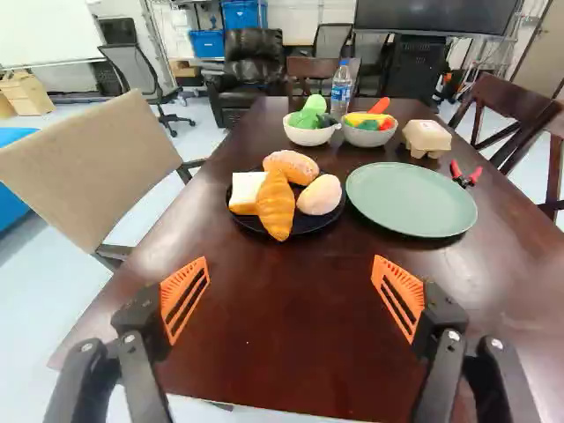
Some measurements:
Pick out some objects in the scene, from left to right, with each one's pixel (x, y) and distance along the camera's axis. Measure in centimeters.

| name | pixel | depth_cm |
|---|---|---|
| beige office chair | [81, 174] | 47.6 |
| toy bread slice | [245, 186] | 42.9 |
| toy bread slice | [275, 198] | 35.0 |
| brown wooden chair | [299, 69] | 99.1 |
| toy bread roll | [300, 169] | 46.6 |
| white bowl | [301, 137] | 61.5 |
| black plate | [302, 224] | 39.2 |
| green toy vegetable | [307, 119] | 60.0 |
| green toy vegetable | [315, 102] | 63.3 |
| toy bread roll | [322, 196] | 39.7 |
| green toy vegetable | [326, 120] | 58.7 |
| plastic water bottle | [342, 82] | 66.5 |
| white bowl | [359, 137] | 61.1 |
| green toy vegetable | [367, 124] | 60.4 |
| green plate | [404, 198] | 45.5 |
| red pliers | [456, 174] | 51.9 |
| brown wooden chair | [498, 159] | 67.8 |

